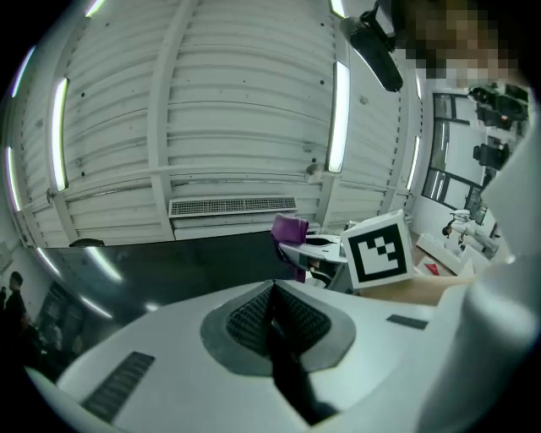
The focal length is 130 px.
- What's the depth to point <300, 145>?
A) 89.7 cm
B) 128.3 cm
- B
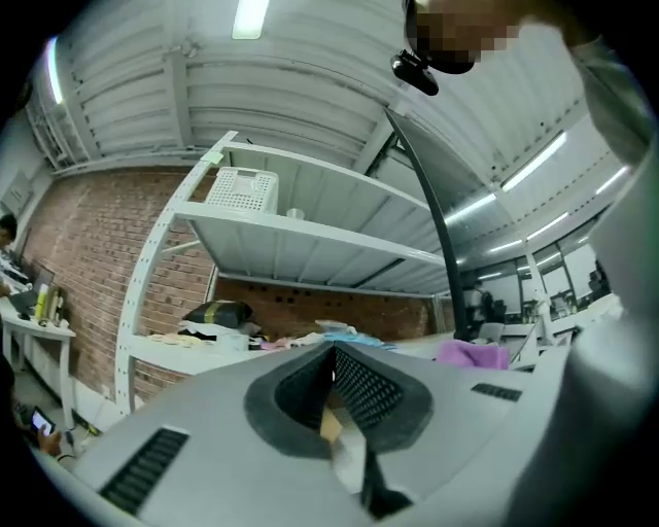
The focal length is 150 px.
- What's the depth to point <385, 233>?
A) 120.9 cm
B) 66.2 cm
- A
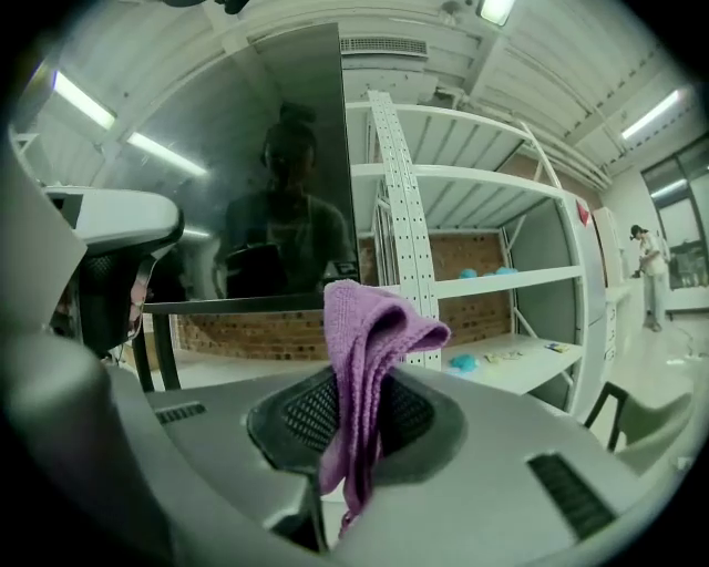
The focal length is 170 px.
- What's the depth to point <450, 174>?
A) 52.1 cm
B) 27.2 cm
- A
